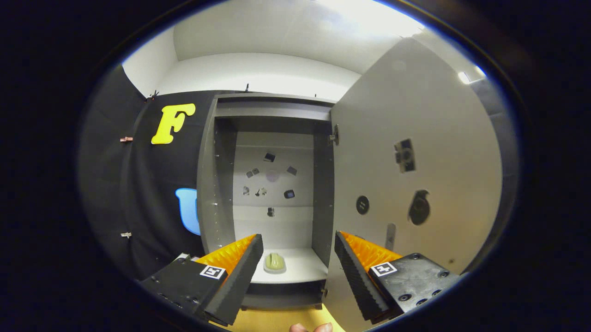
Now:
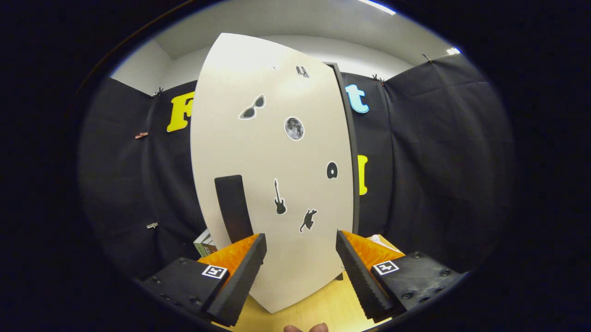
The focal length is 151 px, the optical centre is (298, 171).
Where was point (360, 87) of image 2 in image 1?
hidden
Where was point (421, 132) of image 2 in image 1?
hidden
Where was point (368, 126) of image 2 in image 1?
hidden
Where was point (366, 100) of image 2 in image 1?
hidden
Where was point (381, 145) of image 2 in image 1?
hidden
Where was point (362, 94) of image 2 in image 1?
hidden
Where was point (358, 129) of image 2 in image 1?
hidden
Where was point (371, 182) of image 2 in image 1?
hidden
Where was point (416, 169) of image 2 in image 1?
hidden
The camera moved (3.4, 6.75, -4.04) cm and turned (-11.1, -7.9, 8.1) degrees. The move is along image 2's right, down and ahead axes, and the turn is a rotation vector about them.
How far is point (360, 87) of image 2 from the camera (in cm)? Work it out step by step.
Match in image 1: hidden, so can't triangulate
Depth ≈ 80.1 cm
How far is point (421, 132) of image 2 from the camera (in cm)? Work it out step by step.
Match in image 1: hidden, so can't triangulate
Depth ≈ 63.5 cm
